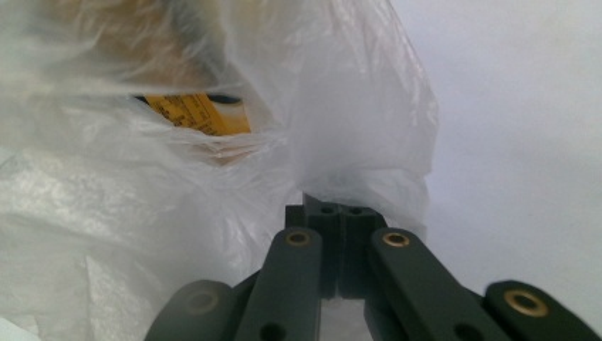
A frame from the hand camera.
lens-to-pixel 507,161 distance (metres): 0.150
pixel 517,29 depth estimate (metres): 0.205
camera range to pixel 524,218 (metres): 0.132
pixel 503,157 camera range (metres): 0.152
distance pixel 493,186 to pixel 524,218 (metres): 0.019
